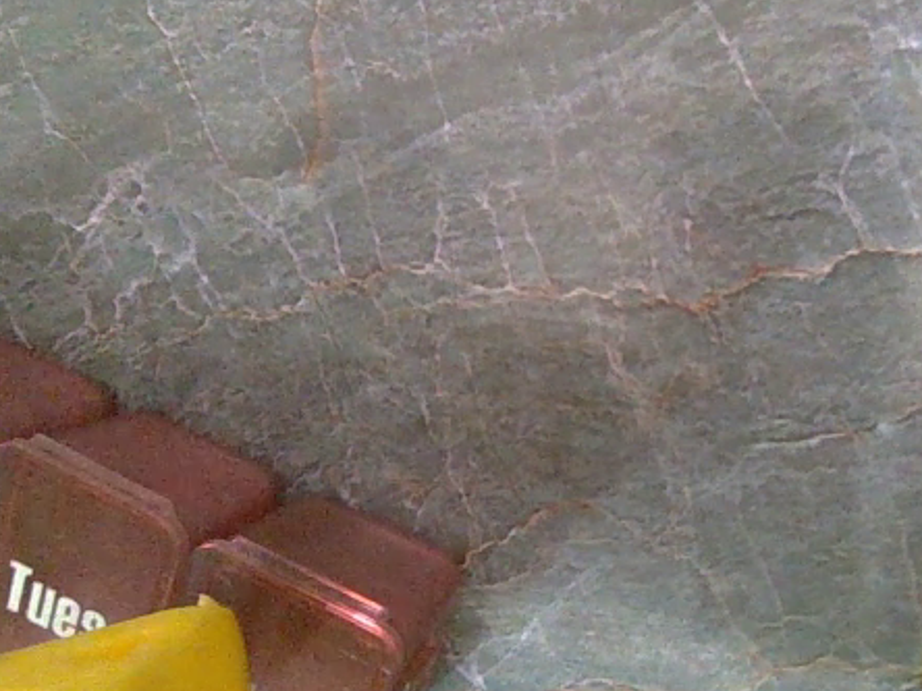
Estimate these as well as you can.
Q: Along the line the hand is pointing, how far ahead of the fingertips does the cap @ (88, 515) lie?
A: approx. 0.8 centimetres
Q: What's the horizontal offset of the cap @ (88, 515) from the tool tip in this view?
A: 5.9 centimetres left
